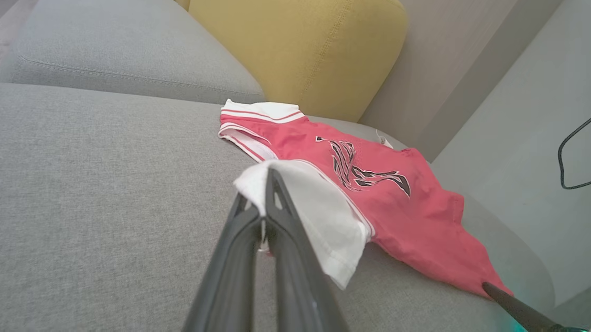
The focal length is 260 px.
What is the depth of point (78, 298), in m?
0.141
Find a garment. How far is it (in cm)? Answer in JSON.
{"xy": [407, 210], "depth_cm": 31.5}
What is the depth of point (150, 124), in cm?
30.0
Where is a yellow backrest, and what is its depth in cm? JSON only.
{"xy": [304, 19], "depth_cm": 64.2}
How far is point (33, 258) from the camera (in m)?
0.147
